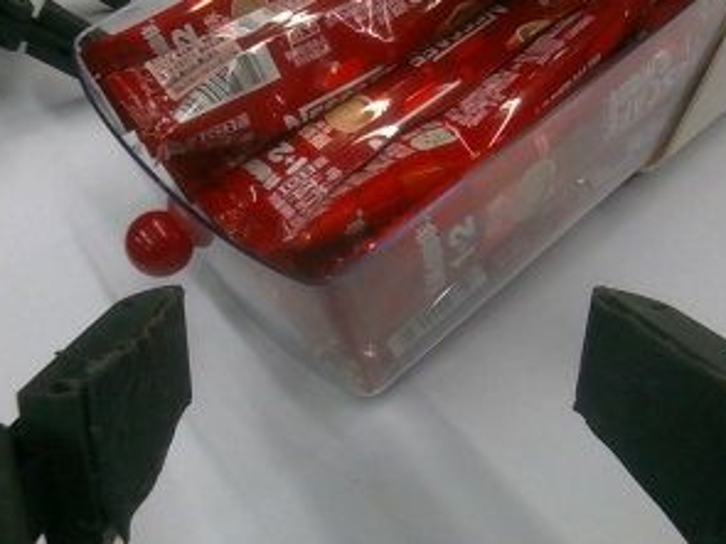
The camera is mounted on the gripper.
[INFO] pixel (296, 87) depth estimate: 14.7 centimeters
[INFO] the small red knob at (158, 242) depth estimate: 13.1 centimeters
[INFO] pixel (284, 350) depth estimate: 15.1 centimeters
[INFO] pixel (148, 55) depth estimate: 15.2 centimeters
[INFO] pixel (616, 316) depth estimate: 8.6 centimeters
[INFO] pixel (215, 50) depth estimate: 15.0 centimeters
